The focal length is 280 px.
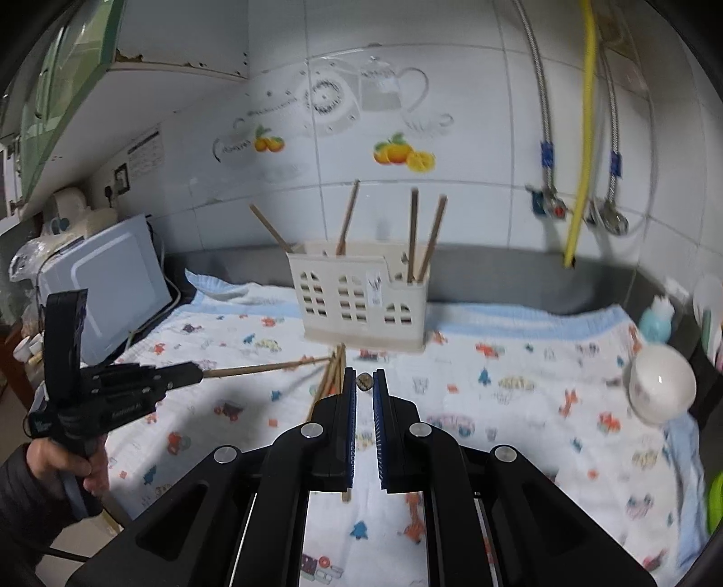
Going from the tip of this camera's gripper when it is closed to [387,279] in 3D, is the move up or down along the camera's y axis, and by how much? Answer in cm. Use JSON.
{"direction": "up", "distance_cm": 7.1}

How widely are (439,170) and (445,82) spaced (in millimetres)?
155

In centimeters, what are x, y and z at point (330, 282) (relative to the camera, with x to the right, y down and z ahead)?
(-4.1, -3.3, 37.1)

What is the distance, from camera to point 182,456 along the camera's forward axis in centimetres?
25.0

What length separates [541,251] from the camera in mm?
413

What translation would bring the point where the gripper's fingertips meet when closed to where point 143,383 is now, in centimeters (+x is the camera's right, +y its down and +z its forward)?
(-18.1, 2.6, 4.4)

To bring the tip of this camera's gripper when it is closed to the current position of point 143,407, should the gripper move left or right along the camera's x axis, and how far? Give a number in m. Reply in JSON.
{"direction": "left", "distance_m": 0.160}

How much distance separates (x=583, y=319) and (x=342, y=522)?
49.6cm

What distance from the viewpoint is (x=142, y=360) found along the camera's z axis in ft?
1.342

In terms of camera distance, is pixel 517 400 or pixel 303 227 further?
pixel 303 227

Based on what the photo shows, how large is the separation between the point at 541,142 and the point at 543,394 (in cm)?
38.6

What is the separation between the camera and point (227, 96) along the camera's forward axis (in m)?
0.383

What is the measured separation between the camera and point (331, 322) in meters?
0.407

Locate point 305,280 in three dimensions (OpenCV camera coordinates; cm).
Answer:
(-7.7, -3.8, 38.7)

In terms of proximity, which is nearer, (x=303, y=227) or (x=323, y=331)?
(x=323, y=331)

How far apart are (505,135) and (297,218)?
15.76 inches

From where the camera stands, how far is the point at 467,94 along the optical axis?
0.317m

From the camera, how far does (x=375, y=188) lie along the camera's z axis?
1.438 feet

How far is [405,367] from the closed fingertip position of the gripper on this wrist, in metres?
0.251

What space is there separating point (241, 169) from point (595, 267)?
2.319ft

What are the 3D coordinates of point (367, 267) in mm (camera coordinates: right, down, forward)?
(9, -48, 341)

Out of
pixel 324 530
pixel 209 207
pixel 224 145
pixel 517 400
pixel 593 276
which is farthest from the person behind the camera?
pixel 209 207

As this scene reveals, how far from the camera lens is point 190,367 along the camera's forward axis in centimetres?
22.4

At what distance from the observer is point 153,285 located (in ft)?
1.761

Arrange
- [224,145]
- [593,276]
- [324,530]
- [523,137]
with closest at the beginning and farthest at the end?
[324,530]
[523,137]
[593,276]
[224,145]

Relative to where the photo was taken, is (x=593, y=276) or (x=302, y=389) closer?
(x=302, y=389)
